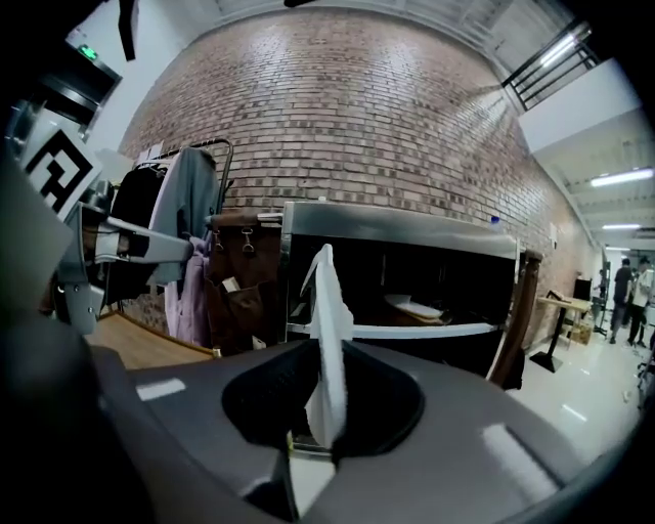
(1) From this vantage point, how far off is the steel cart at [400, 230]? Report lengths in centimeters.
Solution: The distance between the lens and the steel cart at [400, 230] is 33 cm.
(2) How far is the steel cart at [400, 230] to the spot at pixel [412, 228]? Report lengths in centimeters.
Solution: The steel cart at [400, 230] and the spot at pixel [412, 228] sit about 3 cm from each other.
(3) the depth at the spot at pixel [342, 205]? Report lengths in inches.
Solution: The spot at pixel [342, 205] appears at a camera distance of 13 in.
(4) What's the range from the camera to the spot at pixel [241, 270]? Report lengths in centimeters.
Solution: The distance from the camera to the spot at pixel [241, 270] is 40 cm.
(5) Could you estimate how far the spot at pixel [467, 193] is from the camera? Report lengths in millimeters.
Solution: The spot at pixel [467, 193] has a depth from the camera of 820 mm.
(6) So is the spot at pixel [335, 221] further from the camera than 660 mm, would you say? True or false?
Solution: false
